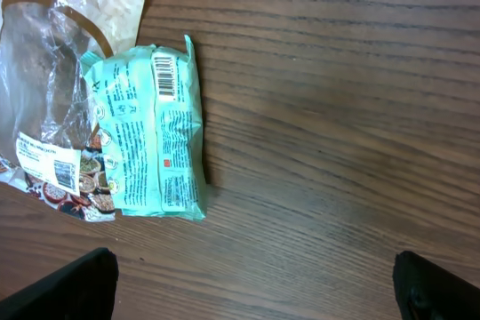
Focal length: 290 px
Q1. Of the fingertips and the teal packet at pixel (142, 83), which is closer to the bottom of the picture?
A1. The fingertips are closer to the bottom edge than the teal packet at pixel (142, 83).

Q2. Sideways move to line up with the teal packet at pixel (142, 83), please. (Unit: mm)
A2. With respect to the gripper tips, the lateral displacement of the teal packet at pixel (142, 83) is 76 millimetres left.

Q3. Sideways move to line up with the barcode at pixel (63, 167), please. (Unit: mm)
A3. With respect to the gripper tips, the lateral displacement of the barcode at pixel (63, 167) is 145 millimetres left.

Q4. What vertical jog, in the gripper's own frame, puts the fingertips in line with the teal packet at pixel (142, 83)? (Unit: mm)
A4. In the gripper's frame, the vertical correction needed to align with the teal packet at pixel (142, 83) is 39 millimetres up.

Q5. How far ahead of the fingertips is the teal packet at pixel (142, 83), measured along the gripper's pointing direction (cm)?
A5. Ignoring sideways offset, the teal packet at pixel (142, 83) is ahead of the fingertips along the gripper's axis by 11.4 centimetres.

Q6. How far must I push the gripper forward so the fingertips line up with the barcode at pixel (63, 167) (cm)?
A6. Looking down the gripper's axis, the fingertips are behind the barcode at pixel (63, 167) by 11.4 centimetres.

